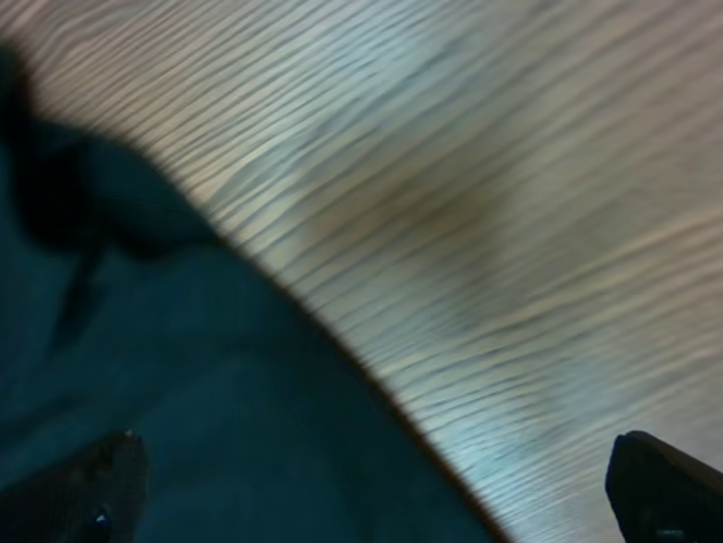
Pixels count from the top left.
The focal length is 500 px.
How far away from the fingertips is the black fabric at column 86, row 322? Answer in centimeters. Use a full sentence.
From the end effector fingertips to the black fabric it is 21.9 centimeters.
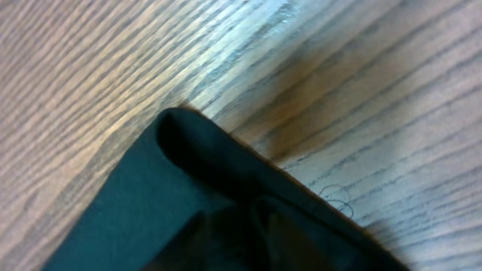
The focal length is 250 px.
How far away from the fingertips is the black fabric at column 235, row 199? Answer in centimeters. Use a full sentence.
From the end effector fingertips to the black fabric it is 2.5 centimeters.
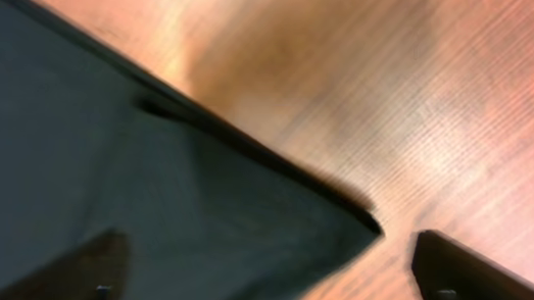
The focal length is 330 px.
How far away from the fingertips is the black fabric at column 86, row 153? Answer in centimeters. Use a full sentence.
From the end effector fingertips to the black fabric it is 13.5 centimeters.
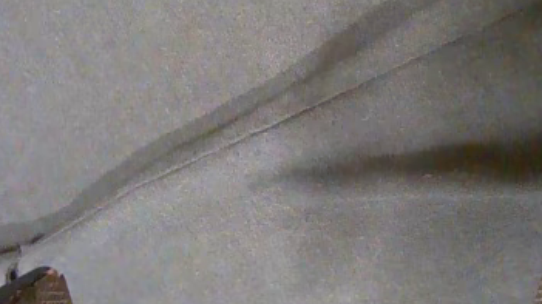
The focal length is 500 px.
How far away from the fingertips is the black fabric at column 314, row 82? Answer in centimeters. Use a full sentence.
From the end effector fingertips to the black fabric it is 10.2 centimeters.
